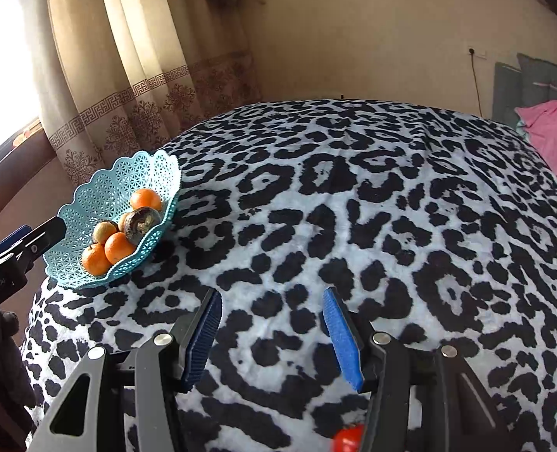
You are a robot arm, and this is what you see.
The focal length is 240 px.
* **the point at 83,351/the point at 329,174 closer to camera:** the point at 83,351
* **nearest to cam (the light blue lattice basket seen at 92,197|the leopard-print blanket seen at 370,189):** the leopard-print blanket
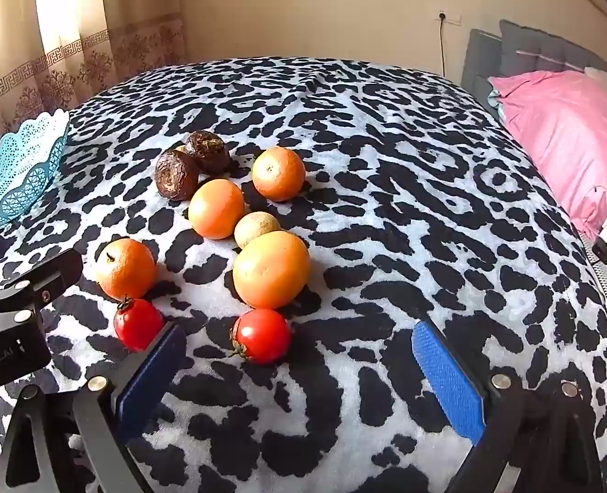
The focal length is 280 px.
* **the small yellowish fruit seen at 255,229/the point at 316,392 closer to camera:** the point at 316,392
* **nearest to cam (the largest seen at 271,269|the leopard-print blanket seen at 393,197):** the largest
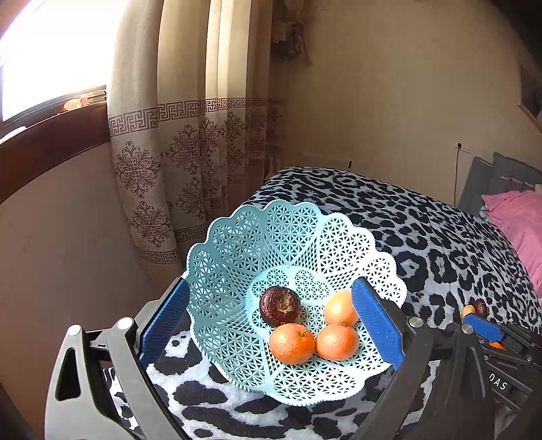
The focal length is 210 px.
* **the basket seen at 236,257/the dark wrinkled fruit seen at 279,304 closer to camera:** the dark wrinkled fruit
* **nearest to cam (the point at 300,379|the point at 429,335):** the point at 429,335
